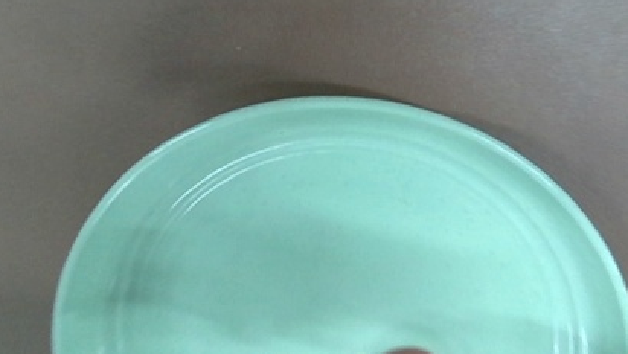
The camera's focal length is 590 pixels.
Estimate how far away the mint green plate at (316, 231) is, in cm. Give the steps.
Real span ≈ 18.1 cm
Edges: (61, 278), (626, 296)
Apparent span = sqrt((626 - 61)^2 + (296 - 278)^2) = 565 px
Distance = focal length * real span / apparent span = 590 * 18.1 / 565 = 18.9 cm
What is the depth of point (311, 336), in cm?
22.0
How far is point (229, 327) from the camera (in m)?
0.221
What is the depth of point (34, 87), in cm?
20.5
